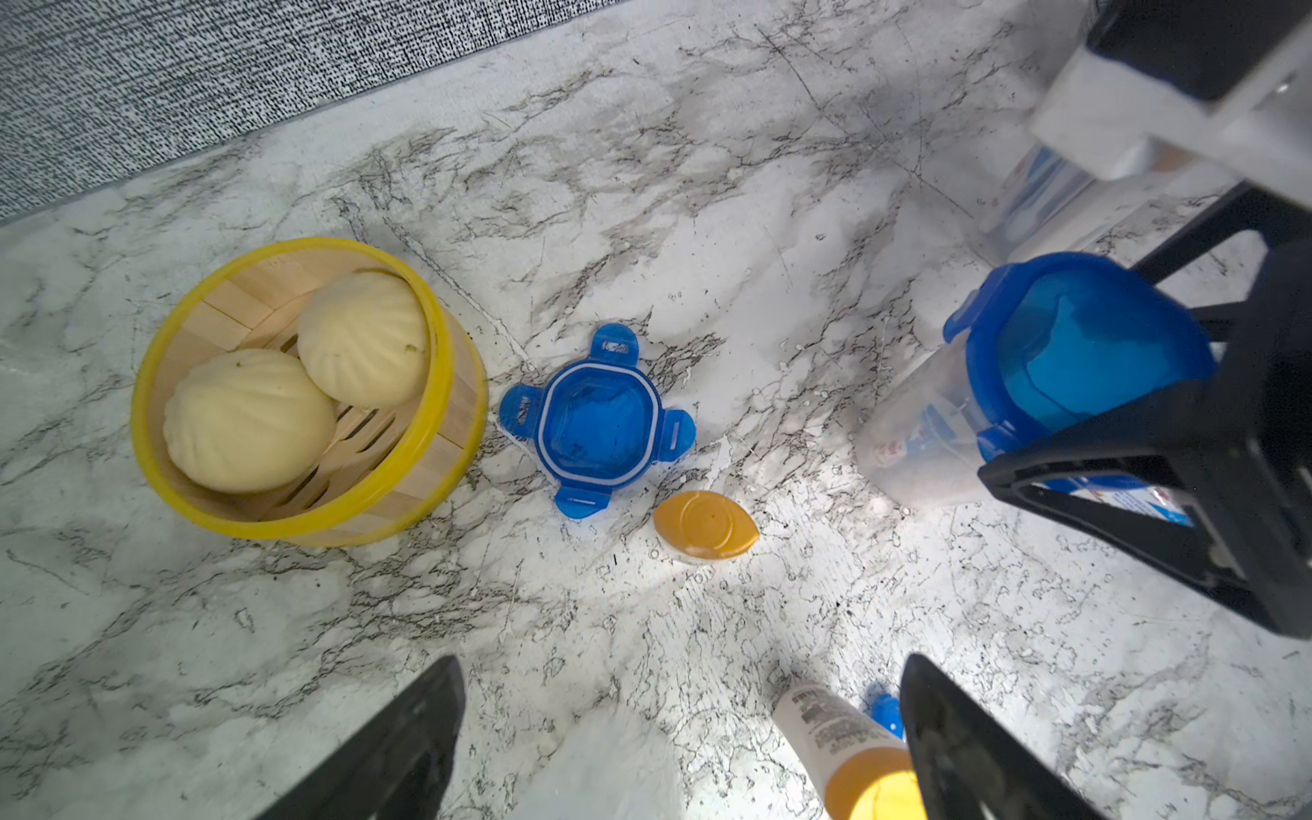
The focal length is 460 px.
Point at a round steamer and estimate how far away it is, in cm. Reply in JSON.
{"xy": [393, 462], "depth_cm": 23.2}
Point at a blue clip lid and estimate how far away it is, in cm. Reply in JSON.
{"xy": [598, 428], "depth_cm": 29.7}
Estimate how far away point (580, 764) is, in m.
0.248
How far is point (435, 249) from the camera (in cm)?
32.6
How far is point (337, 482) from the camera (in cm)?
26.3
